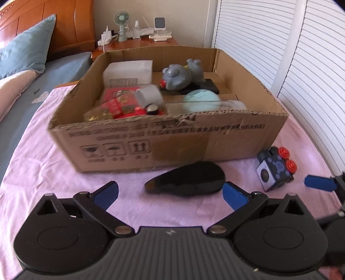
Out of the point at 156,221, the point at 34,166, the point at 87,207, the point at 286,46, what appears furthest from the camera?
the point at 286,46

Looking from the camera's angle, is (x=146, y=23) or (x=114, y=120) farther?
(x=146, y=23)

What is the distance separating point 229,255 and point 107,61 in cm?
34.9

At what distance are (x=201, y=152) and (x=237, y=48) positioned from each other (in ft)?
2.872

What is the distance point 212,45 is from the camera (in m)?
1.034

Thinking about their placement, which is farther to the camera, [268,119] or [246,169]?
[246,169]

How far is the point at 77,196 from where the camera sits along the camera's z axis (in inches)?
3.29

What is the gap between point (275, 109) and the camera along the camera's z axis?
16.0 cm

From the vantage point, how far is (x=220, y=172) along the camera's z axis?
0.160m

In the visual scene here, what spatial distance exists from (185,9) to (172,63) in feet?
3.088

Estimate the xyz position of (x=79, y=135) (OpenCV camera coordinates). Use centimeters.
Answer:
(-7.9, -0.8, 12.4)

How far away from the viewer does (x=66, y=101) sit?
0.146 metres

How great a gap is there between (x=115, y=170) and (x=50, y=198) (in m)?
0.099

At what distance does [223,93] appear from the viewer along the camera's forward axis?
26.8 centimetres

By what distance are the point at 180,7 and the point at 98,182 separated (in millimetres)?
1206

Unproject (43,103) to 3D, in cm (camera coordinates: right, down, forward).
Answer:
(-28.6, -9.2, 26.8)

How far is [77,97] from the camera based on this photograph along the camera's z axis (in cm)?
17.1

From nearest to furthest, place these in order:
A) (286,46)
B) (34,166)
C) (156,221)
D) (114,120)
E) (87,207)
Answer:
(87,207)
(114,120)
(156,221)
(34,166)
(286,46)

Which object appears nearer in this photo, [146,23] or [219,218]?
[219,218]

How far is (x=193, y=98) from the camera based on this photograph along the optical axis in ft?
0.690

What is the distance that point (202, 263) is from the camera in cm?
4.1

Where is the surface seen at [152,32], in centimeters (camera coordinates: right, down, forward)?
(-11.5, -71.4, 83.6)
